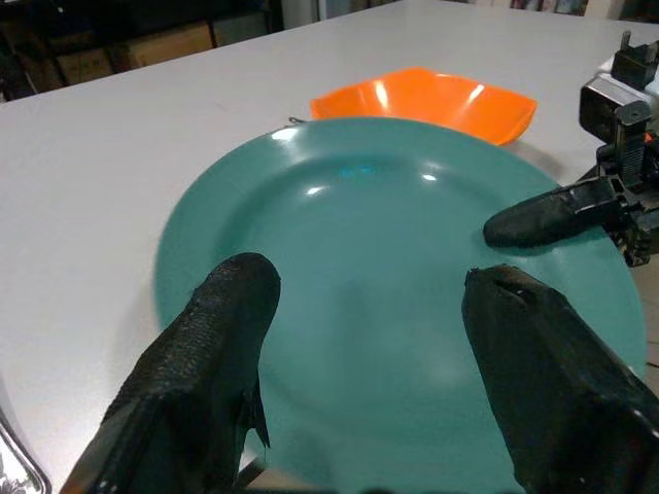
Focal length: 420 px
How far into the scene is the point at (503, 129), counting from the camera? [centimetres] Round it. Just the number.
37
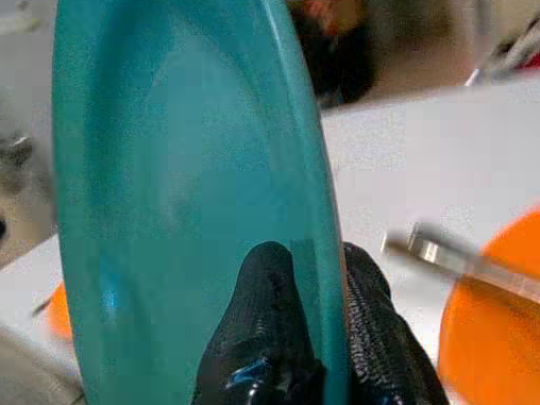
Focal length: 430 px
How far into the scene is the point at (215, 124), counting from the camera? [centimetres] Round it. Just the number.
12
